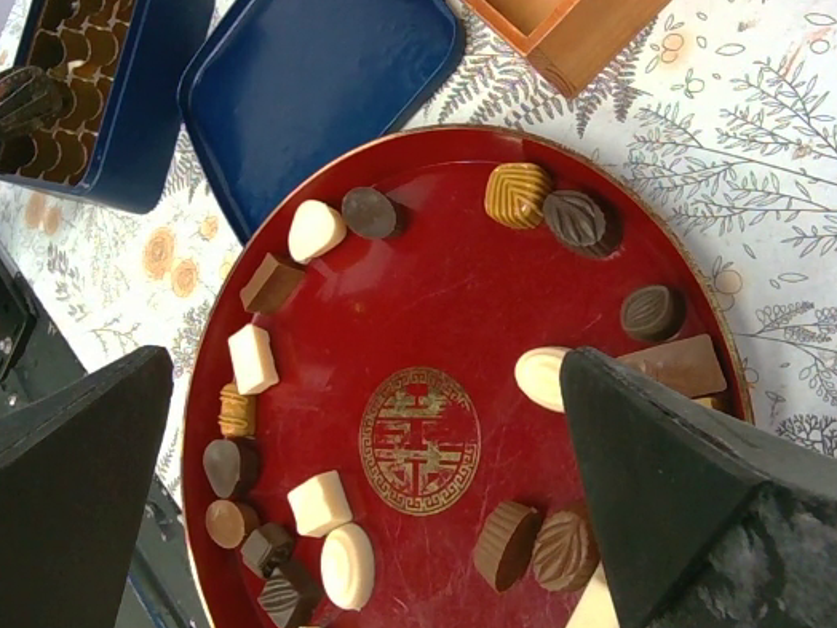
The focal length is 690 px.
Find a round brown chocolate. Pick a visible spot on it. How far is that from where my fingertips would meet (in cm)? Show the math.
Where the fingertips would meet: at (365, 364), depth ~ 14.9 cm
Round brown chocolate: at (657, 307), depth ~ 26.3 cm
Ahead = object depth - fingertip depth = 26.3 - 14.9 = 11.4 cm
Right of the fingertips ~ 11.1 cm
Down from the fingertips ~ -0.8 cm
Distance = sqrt(ahead**2 + right**2 + down**2) = sqrt(11.4**2 + 11.1**2 + (-0.8)**2) = 15.9 cm
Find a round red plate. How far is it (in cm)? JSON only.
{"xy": [416, 312], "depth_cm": 34.9}
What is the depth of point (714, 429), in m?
0.096
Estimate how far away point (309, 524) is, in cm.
34.6
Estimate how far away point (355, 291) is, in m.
0.376
